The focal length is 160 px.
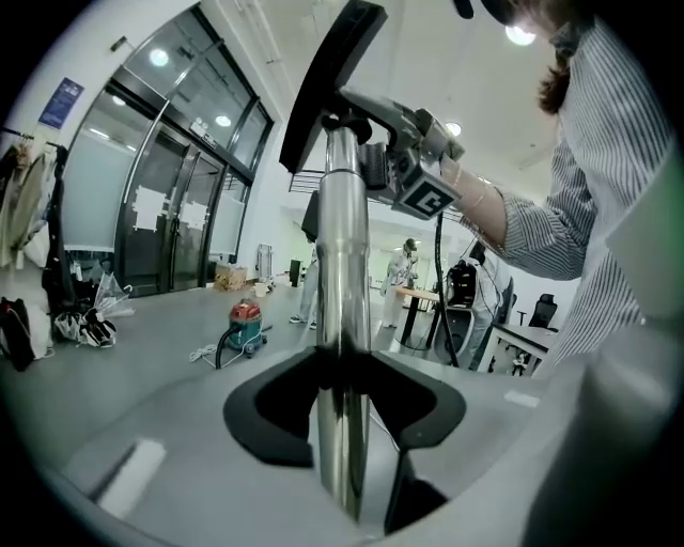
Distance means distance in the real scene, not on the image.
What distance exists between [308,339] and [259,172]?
3826 millimetres

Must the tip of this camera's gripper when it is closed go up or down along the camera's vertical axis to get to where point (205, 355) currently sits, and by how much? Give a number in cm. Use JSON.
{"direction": "down", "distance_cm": 64.2}

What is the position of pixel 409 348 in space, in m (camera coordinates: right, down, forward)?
(0.948, 1.074, 1.957)

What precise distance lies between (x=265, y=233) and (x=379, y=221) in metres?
3.129

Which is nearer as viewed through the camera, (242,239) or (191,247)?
(191,247)

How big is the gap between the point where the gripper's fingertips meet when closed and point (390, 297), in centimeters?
266.7

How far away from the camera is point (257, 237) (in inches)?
143.76

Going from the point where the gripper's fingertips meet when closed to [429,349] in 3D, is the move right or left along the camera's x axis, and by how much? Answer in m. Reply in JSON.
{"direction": "right", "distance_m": 1.246}

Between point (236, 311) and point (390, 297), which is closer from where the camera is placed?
point (236, 311)

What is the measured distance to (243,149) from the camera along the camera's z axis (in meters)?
2.736

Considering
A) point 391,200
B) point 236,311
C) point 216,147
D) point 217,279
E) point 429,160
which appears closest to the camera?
point 429,160

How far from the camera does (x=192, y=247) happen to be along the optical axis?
2175mm

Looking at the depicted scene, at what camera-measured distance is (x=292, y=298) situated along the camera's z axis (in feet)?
10.911

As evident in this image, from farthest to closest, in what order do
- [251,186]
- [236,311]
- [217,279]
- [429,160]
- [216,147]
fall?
[251,186] > [217,279] > [216,147] > [236,311] > [429,160]

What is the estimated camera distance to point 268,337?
1.613 metres

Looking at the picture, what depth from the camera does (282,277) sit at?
16.713ft

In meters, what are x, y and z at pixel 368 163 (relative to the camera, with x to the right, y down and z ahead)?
(0.035, -0.133, 0.178)

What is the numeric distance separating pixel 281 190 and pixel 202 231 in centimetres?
259.6

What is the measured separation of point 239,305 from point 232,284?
1.960 m

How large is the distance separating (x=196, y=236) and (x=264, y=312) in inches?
71.59

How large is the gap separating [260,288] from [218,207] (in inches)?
72.06

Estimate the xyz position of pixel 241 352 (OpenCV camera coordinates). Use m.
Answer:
(-0.875, 0.727, 1.199)

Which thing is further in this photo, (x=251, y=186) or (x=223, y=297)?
(x=251, y=186)

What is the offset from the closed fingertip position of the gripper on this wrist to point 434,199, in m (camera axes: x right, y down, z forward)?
(0.095, -0.131, 0.043)

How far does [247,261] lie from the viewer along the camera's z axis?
11.303 ft

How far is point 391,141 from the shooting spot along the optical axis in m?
0.159

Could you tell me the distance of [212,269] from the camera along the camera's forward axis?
2.750 meters
